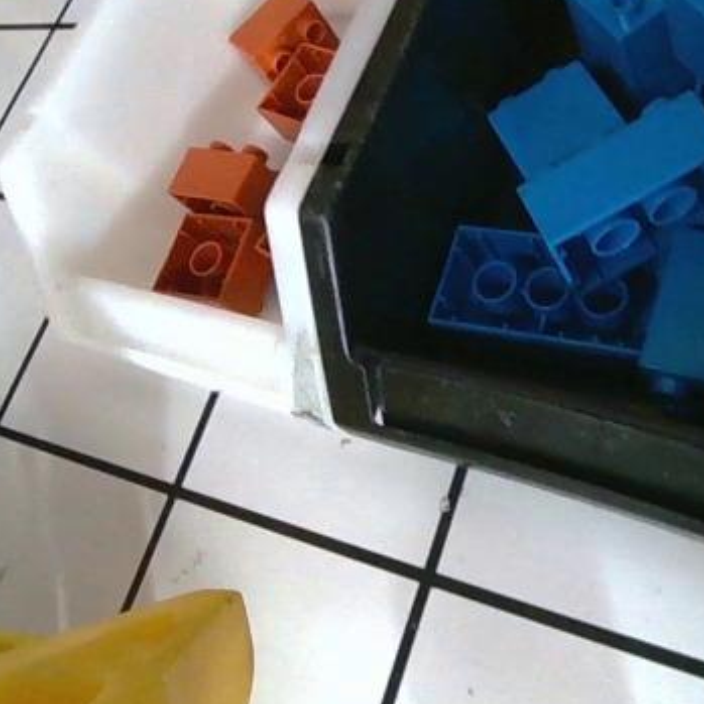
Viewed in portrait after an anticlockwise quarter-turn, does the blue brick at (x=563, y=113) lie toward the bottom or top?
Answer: top
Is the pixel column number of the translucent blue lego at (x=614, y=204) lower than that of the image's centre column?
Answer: no
